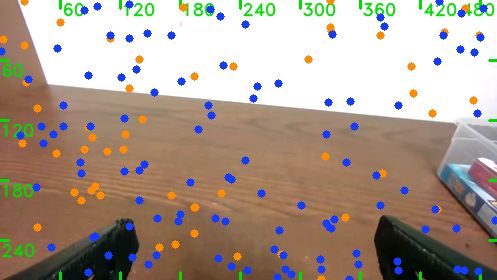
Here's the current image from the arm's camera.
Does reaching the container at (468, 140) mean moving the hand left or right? Right.
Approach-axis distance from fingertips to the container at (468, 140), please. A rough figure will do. 0.25 metres.
